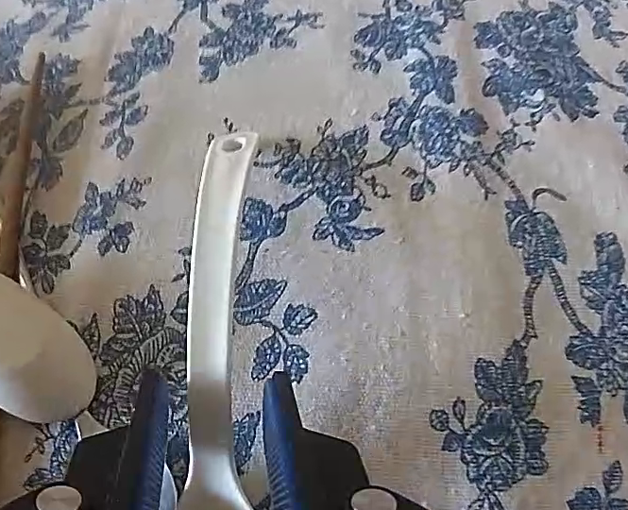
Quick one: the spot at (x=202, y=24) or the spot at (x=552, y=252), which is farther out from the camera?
The spot at (x=202, y=24).
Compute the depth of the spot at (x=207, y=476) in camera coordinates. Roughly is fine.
Around 119 mm.
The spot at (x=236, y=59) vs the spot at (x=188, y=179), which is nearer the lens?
The spot at (x=188, y=179).
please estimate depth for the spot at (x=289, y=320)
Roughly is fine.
Around 152 mm.
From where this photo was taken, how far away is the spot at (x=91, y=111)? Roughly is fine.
Around 194 mm.
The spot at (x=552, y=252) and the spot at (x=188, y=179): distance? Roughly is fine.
Around 112 mm.
